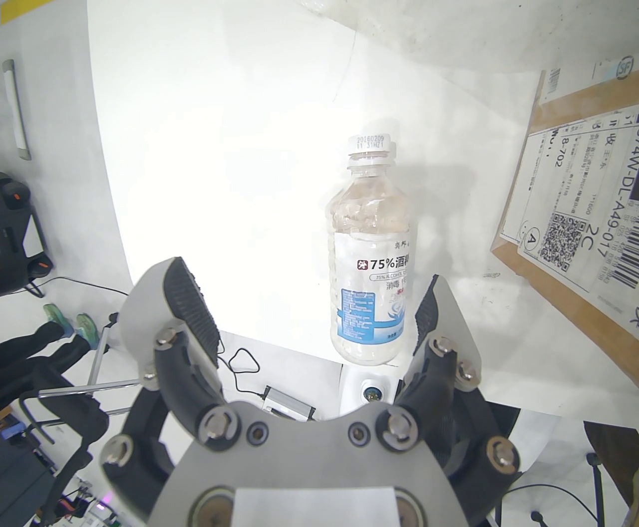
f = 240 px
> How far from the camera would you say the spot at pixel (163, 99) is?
22.2 centimetres
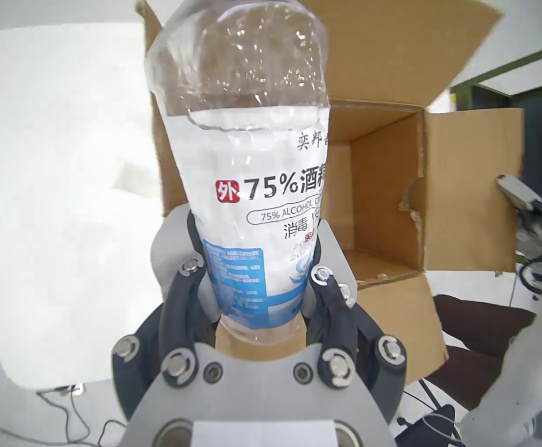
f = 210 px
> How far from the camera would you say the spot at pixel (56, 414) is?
79.3 centimetres
